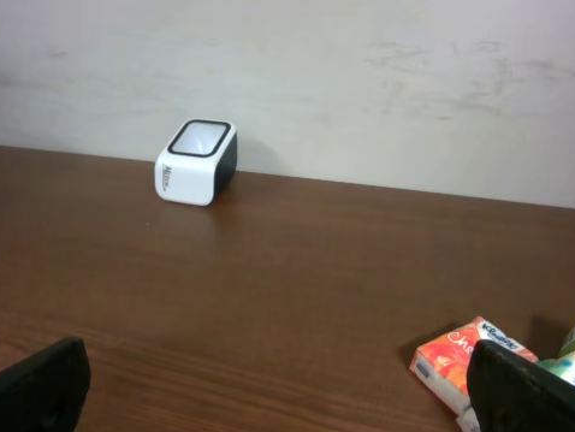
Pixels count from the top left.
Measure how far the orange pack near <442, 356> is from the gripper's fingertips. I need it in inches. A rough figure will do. 9in
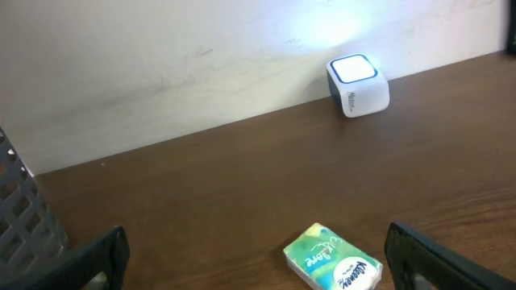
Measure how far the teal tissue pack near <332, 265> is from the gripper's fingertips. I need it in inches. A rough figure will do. 7in
